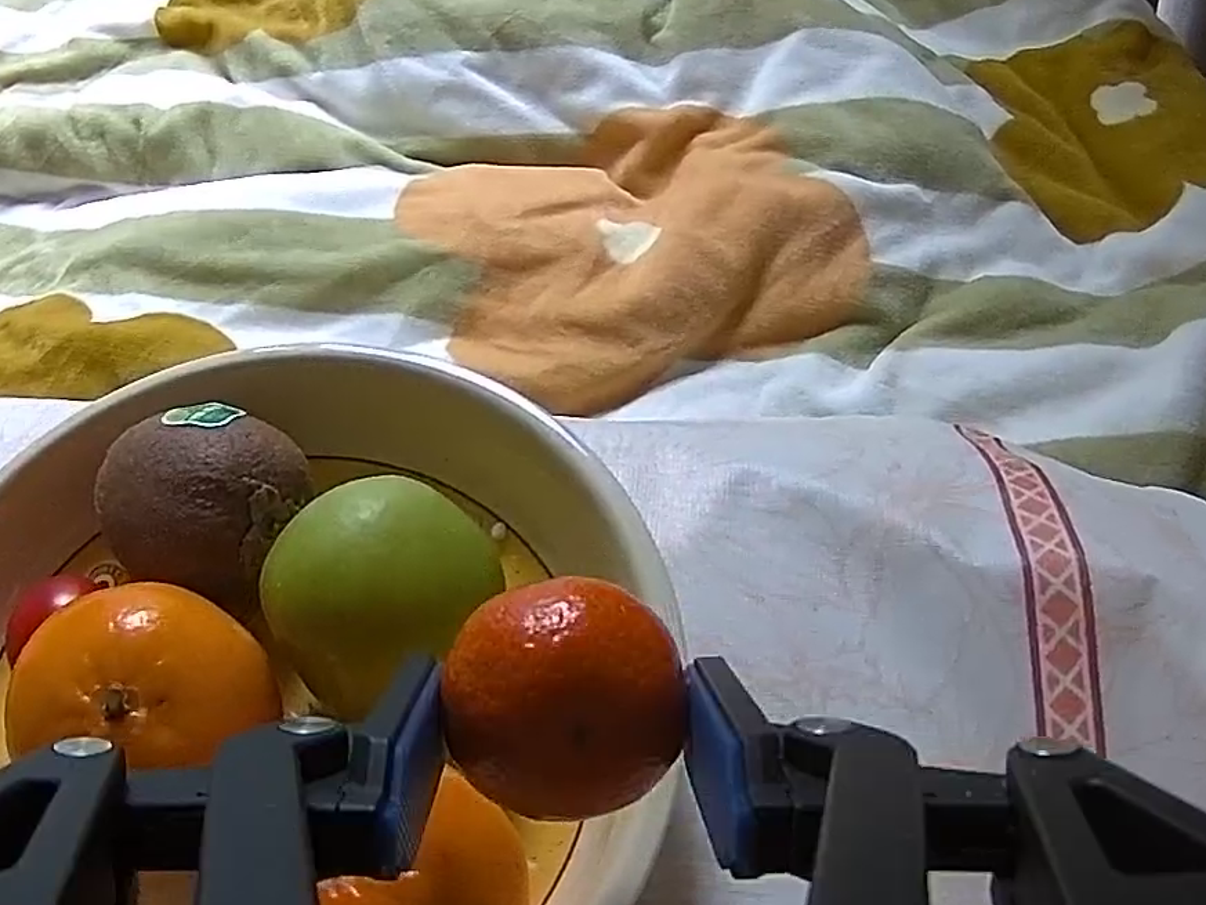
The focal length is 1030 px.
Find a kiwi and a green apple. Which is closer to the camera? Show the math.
Kiwi: at (199, 488), depth ≈ 23.1 cm
Green apple: at (376, 575), depth ≈ 20.2 cm
Compare the depths: 20.2 < 23.1
Closer: green apple
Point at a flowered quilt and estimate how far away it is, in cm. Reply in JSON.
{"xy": [806, 119], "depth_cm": 62.4}
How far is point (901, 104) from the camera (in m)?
0.61
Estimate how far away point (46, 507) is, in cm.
25.9
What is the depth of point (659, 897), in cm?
20.3
